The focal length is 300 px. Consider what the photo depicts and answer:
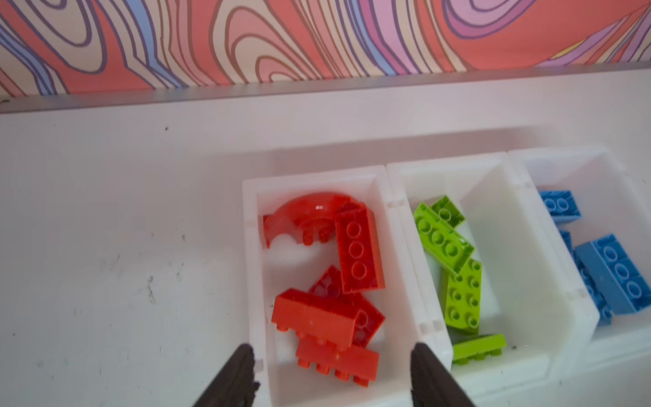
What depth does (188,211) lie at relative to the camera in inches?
12.12

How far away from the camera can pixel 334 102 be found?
1.263 feet

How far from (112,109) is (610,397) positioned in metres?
0.58

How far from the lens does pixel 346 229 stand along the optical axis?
0.858 feet

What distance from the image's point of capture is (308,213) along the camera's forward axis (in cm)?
25.4

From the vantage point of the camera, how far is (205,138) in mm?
344

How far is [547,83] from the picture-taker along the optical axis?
44.3 cm

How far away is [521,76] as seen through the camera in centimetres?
46.0

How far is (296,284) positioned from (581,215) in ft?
1.04

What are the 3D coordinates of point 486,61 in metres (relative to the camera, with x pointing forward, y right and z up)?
(0.454, 0.252, 0.209)

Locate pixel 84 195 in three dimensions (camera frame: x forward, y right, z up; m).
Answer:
(0.304, -0.241, 0.008)

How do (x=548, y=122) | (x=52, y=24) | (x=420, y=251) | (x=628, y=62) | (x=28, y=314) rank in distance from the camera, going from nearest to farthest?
(x=420, y=251), (x=28, y=314), (x=52, y=24), (x=548, y=122), (x=628, y=62)

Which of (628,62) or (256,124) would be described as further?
(628,62)

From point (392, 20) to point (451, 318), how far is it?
0.33 metres

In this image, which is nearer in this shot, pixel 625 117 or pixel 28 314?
pixel 28 314

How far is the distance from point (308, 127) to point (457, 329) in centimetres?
25.7

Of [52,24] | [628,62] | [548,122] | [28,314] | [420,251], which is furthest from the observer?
[628,62]

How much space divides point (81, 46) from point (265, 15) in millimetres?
203

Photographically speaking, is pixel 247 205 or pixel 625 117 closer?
pixel 247 205

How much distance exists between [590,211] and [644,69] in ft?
1.24

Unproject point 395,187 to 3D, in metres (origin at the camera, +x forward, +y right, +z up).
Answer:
(0.248, 0.059, 0.013)

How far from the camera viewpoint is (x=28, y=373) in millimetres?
243

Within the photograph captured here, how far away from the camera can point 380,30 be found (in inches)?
14.89
